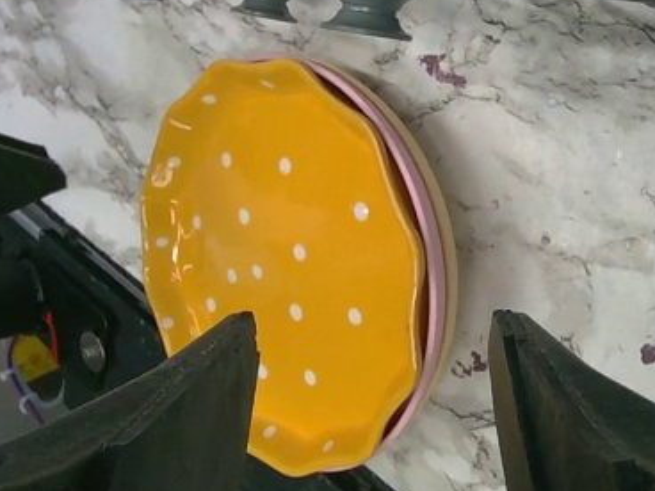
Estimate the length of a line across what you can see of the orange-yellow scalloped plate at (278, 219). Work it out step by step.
Physical span: about 19.3 cm
Edges: (283, 61), (283, 472)
Span in pixels = 472 - 61 = 411 px
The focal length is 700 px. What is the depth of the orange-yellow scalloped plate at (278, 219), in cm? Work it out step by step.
Depth = focal length * physical span / span in pixels = 700 * 19.3 / 411 = 32.9 cm
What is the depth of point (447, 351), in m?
0.304
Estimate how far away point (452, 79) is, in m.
0.303
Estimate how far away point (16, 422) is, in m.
0.603
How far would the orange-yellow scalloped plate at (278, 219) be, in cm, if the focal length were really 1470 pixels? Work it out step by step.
Depth = focal length * physical span / span in pixels = 1470 * 19.3 / 411 = 69.0 cm
